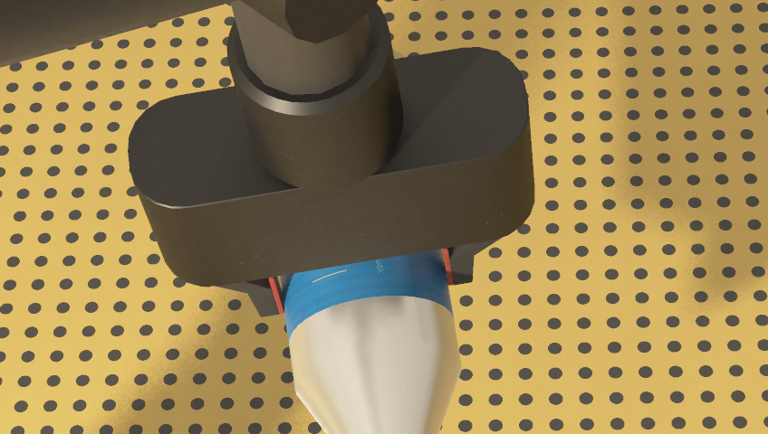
From the camera, how far is the spot at pixel (453,329)?
Answer:
89.7 centimetres from the camera.
From the camera, how far is the spot at pixel (428,28)?
Answer:
116.4 centimetres from the camera.
From the camera, how far is the spot at pixel (705,196)?
Answer:
109.1 centimetres from the camera.
From the camera, how far is the spot at pixel (146,118)?
Answer:
80.8 centimetres from the camera.
